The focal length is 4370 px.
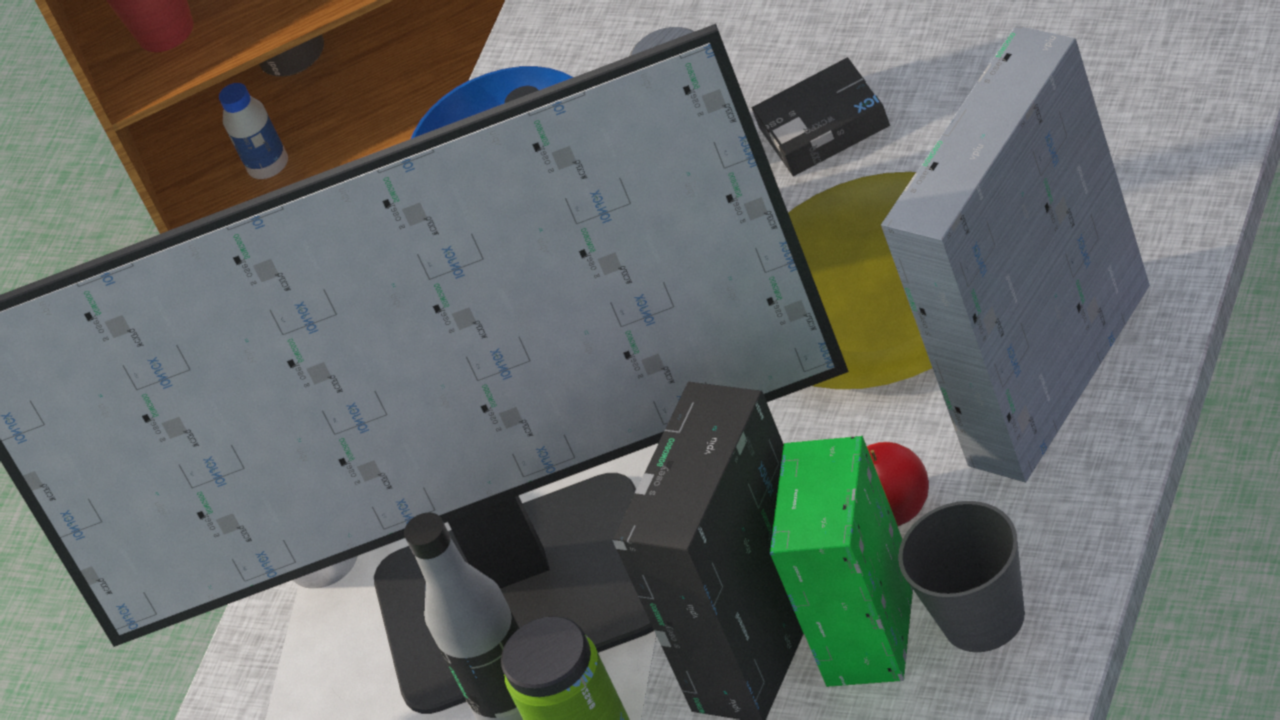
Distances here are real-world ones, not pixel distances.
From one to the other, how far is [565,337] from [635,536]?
6.97 inches

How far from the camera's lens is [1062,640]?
3.220m

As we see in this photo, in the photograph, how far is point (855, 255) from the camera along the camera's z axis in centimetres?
353.4

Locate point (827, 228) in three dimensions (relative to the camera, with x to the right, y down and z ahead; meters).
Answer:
(0.153, -0.107, 3.555)

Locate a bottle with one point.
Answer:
[464, 618]

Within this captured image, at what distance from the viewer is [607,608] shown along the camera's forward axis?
3.353 m

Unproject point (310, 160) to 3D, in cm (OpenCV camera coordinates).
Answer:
(-34.1, -20.7, 452.5)

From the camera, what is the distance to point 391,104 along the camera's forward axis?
4.546 metres

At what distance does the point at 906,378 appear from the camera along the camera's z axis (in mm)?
3412

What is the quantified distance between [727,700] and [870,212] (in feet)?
1.645

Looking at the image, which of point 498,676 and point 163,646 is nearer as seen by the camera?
point 498,676

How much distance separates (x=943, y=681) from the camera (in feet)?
10.586

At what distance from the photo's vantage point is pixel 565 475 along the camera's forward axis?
3.313 m

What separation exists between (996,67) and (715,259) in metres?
0.256

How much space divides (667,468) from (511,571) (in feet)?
0.899

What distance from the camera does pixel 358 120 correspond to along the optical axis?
14.909ft

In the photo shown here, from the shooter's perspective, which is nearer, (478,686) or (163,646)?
(478,686)

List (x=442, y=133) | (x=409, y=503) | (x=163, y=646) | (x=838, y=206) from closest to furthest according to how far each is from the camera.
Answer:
1. (x=442, y=133)
2. (x=409, y=503)
3. (x=838, y=206)
4. (x=163, y=646)
